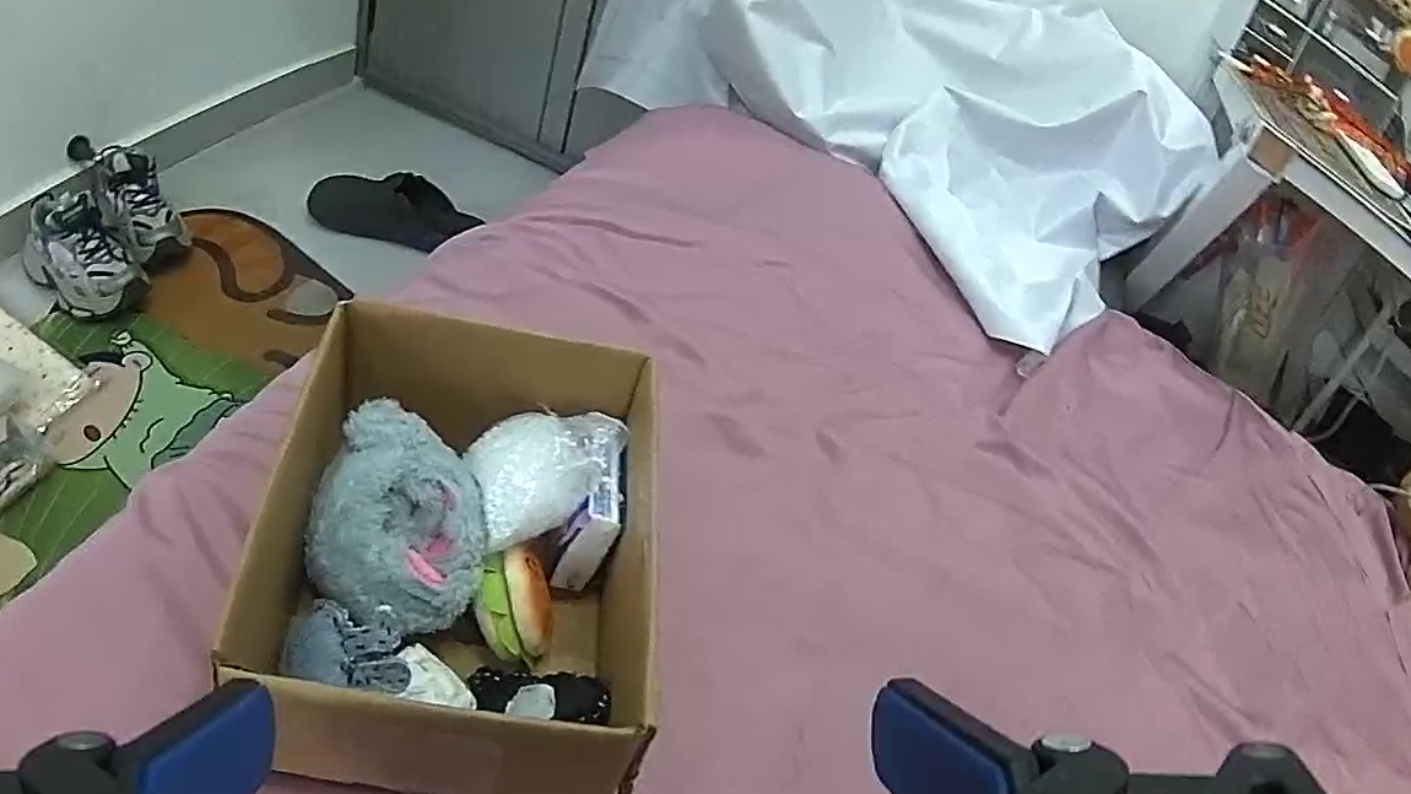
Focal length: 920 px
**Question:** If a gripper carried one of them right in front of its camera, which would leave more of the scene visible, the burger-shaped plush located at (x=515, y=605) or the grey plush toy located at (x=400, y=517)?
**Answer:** the burger-shaped plush

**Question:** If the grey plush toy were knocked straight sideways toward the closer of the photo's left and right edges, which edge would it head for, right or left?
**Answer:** left

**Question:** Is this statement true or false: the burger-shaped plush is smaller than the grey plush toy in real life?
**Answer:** true

